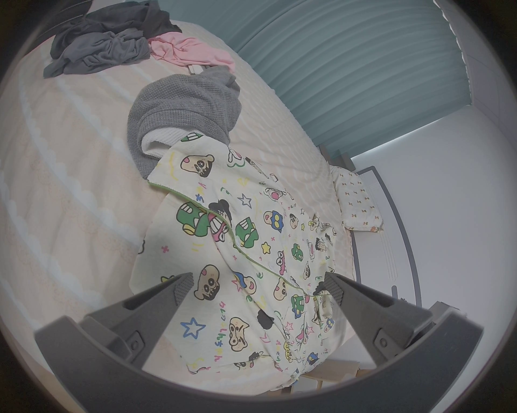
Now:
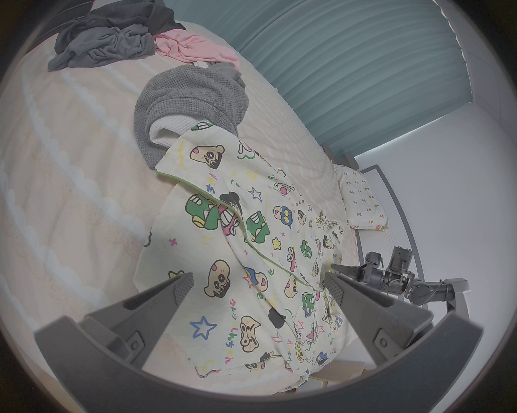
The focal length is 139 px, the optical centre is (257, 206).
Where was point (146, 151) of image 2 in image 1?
[139, 162]
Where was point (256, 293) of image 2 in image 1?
[245, 296]
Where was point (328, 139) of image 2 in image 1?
[326, 140]
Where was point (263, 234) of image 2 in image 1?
[252, 239]
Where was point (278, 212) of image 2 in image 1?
[268, 216]
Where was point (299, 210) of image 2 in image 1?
[291, 214]
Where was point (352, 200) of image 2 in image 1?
[347, 201]
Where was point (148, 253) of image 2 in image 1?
[142, 260]
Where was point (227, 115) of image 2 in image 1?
[218, 123]
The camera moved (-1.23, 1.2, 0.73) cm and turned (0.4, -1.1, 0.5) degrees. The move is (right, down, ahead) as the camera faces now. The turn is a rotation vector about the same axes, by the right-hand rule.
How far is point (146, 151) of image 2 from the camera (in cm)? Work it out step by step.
In image 1: (139, 162)
Lens distortion: too large to triangulate
Depth ≈ 12.7 cm
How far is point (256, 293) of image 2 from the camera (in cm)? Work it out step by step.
In image 1: (245, 296)
Lens distortion: too large to triangulate
Depth ≈ 17.6 cm
